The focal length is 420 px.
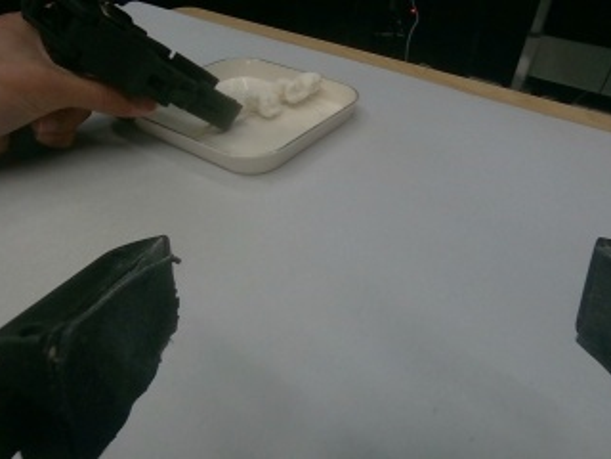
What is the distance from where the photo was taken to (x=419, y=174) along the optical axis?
290 millimetres

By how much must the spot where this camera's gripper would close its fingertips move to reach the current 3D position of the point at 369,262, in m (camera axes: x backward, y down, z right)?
(-0.112, 0.012, 0.018)

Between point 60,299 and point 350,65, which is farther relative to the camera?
point 350,65

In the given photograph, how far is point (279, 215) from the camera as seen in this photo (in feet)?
0.834

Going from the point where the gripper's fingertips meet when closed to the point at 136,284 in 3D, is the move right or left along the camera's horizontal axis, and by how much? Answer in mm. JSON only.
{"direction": "left", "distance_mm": 45}

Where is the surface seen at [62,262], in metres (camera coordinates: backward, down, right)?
(-0.223, 0.017, -0.126)

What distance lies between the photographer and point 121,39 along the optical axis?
250mm

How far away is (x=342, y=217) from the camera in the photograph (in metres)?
0.253

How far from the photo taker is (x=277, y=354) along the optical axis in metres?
0.181

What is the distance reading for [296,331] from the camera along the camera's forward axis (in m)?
0.190

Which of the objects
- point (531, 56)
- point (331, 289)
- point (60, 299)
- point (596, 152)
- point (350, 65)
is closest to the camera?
point (60, 299)

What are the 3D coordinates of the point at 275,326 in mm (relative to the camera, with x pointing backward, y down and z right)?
(-193, 45, -13)

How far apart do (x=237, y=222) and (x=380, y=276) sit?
3.56 inches

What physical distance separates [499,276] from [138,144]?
10.37 inches

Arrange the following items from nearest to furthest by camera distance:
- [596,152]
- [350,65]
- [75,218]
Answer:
[75,218] < [596,152] < [350,65]

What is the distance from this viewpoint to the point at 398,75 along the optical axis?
43.5 centimetres

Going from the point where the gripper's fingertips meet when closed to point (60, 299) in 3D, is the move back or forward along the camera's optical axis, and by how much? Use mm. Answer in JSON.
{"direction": "back", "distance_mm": 47}

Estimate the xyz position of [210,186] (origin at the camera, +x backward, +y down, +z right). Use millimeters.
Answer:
(-276, -28, -61)

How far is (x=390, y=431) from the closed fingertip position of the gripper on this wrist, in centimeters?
8.4

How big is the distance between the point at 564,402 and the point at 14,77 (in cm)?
32.3

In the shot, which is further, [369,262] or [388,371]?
[369,262]

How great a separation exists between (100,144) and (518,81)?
5.389ft

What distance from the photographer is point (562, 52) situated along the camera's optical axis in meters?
1.411

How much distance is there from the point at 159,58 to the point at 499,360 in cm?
26.0

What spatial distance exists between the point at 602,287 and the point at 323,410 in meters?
0.116

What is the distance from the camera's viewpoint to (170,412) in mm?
163

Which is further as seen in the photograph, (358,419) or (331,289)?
(331,289)
